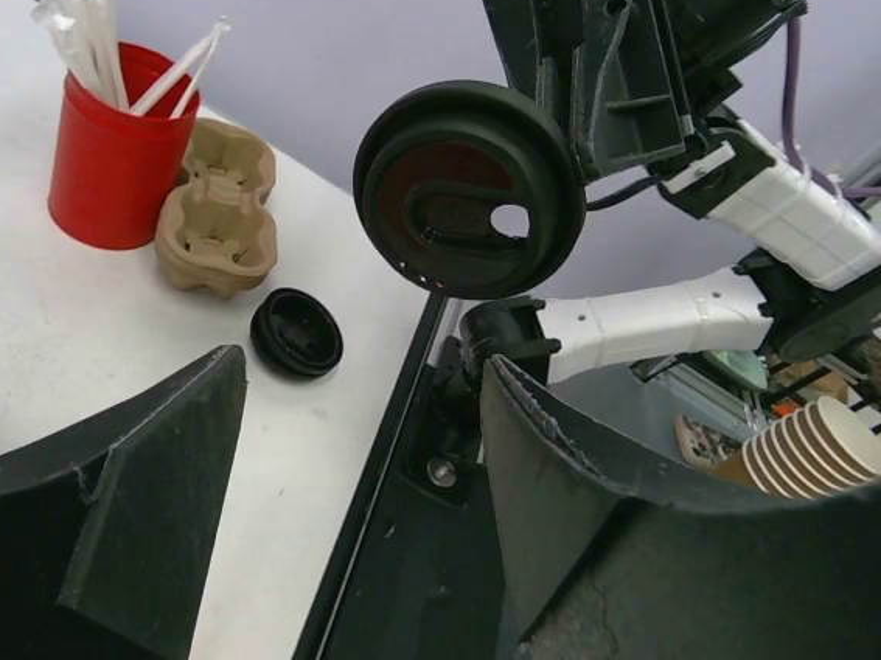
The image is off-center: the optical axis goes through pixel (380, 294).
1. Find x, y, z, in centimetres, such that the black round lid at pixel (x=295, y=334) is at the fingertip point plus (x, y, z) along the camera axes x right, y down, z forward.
-7.4, 2.1, 42.4
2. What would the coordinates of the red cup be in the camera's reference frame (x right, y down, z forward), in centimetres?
-21.8, -10.5, 49.9
